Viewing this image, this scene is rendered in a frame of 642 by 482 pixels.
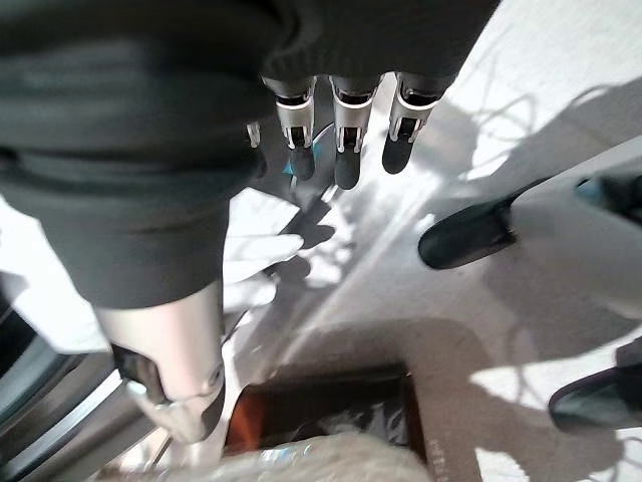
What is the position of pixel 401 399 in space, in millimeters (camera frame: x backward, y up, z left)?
(-437, -196, -132)

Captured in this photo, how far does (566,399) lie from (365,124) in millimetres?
524

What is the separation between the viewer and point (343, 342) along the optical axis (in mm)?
557

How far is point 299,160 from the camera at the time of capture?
165 millimetres

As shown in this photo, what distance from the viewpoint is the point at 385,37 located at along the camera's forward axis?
0.213 feet

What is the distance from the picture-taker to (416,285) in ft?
1.695

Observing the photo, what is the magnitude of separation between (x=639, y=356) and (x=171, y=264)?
60.7 cm

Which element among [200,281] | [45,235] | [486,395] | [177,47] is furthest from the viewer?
[486,395]

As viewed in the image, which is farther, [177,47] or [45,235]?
[45,235]

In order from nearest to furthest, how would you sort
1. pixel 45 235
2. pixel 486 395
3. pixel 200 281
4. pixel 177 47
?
1. pixel 177 47
2. pixel 45 235
3. pixel 200 281
4. pixel 486 395

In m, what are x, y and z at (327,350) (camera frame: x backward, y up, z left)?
(-0.569, -0.170, -0.039)

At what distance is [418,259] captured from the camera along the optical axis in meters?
0.517

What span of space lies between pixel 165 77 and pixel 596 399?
23.74 inches

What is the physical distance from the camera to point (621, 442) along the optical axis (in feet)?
1.421

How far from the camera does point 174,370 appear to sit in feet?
0.368

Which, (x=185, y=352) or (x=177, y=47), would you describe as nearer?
(x=177, y=47)

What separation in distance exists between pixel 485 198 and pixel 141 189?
20.98 inches

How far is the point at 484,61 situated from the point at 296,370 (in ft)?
1.950

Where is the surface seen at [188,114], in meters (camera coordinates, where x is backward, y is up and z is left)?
(-0.054, 0.024, 0.020)

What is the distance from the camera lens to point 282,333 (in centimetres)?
59.9

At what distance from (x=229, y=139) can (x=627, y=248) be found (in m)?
0.332

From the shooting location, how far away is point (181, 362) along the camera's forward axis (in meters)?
0.111

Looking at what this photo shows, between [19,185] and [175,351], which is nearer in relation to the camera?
[19,185]
